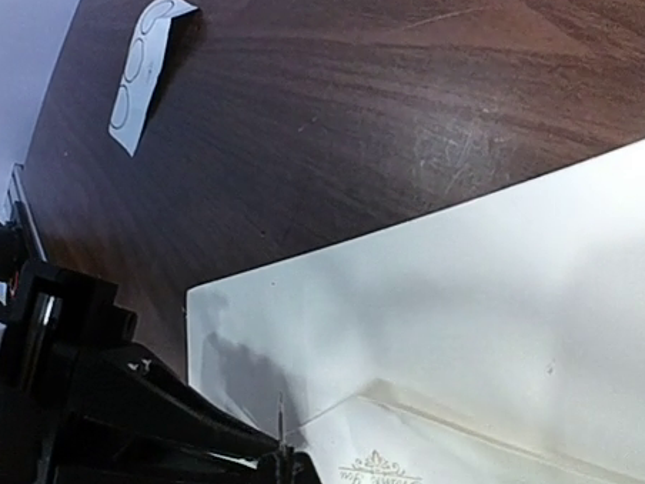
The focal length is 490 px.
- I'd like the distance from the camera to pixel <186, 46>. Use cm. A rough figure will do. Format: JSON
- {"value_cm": 28}
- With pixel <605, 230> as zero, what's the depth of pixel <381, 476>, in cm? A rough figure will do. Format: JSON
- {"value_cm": 3}
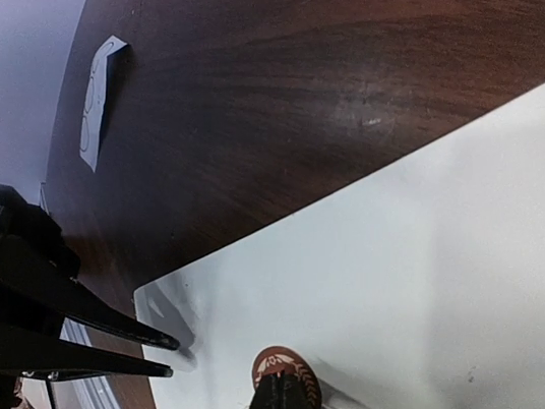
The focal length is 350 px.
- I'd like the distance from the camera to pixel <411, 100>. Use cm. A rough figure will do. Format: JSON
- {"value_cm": 7}
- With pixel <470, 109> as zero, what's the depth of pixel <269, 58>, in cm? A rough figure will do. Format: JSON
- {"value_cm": 5}
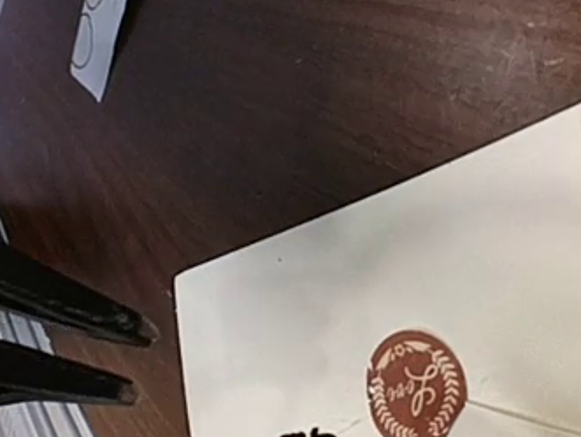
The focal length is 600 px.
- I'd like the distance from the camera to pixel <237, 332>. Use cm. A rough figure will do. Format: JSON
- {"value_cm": 20}
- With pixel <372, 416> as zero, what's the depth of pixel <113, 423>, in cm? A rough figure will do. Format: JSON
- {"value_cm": 12}
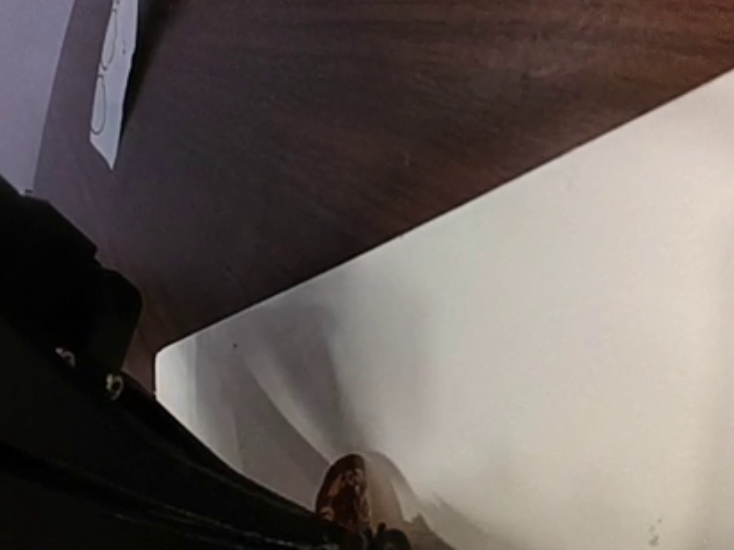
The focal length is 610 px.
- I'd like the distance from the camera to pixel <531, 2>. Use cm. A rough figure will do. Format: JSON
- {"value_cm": 8}
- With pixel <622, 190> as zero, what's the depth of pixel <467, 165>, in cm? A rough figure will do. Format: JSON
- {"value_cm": 2}
